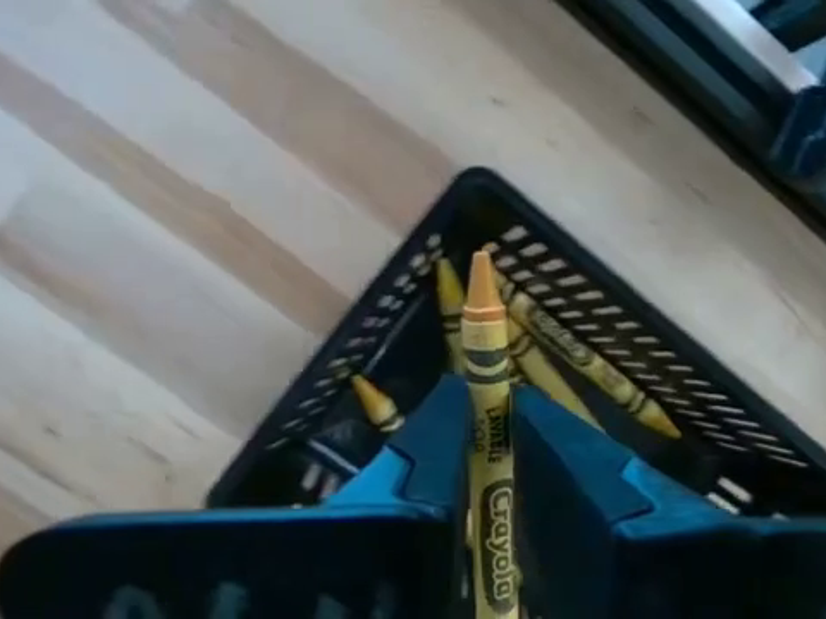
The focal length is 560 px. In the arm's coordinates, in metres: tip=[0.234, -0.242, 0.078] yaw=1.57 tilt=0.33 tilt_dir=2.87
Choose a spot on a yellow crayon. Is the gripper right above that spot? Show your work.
Yellow crayon: pixel (479, 351)
Where the gripper would land: (459, 354)
Error right in the image ≈ -0.006 m, ignoring height (the point only appears right of the landing spot because of the viewpoint)
Error up in the image ≈ 0.011 m
Image right, in the arm's axes = (cos(yaw), sin(yaw)) = (cos(1.57), sin(1.57)) = (0.001, 1.000)
Image up, in the arm's axes = (-sin(yaw), cos(yaw)) = (-1.000, 0.001)
Move = error right × image right + error up × image up = -0.006 × (0.001, 1.000) + 0.011 × (-1.000, 0.001) = (-0.011, -0.006) m
Target = tip + move = (0.234, -0.242) + (-0.011, -0.006) = (0.223, -0.248) m
Distance to move = √((-0.011)² + (-0.006)²) = 0.013 m
Lined up (within 0.02 m)? 0.013 < 0.02, so yes
